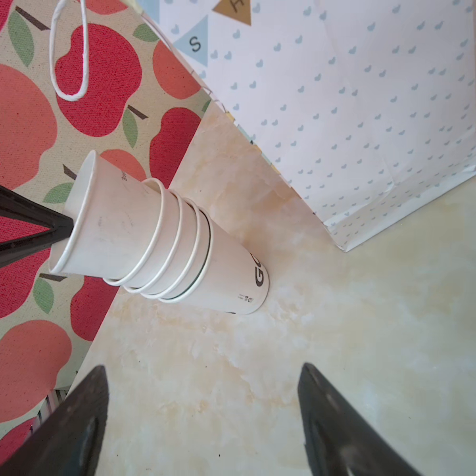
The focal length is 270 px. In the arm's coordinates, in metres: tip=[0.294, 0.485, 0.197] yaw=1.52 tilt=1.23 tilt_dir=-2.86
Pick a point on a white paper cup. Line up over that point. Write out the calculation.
White paper cup: pixel (112, 207)
Where the gripper would land: (356, 416)
Offset right in the image ~ -0.061 m
Offset up in the image ~ 0.099 m
Image right, in the arm's axes = (cos(yaw), sin(yaw)) = (cos(1.52), sin(1.52)) = (0.051, 0.999)
Image up, in the arm's axes = (-sin(yaw), cos(yaw)) = (-0.999, 0.051)
Move = offset right * image right + offset up * image up = -0.061 * (0.051, 0.999) + 0.099 * (-0.999, 0.051) = (-0.102, -0.056) m
New position = tip + move = (0.294, 0.485) + (-0.102, -0.056) = (0.192, 0.429) m
Distance to move = sqrt((-0.102)**2 + (-0.056)**2) = 0.116 m
Lined up to begin with (within 0.02 m)? 0.116 >= 0.02, so no
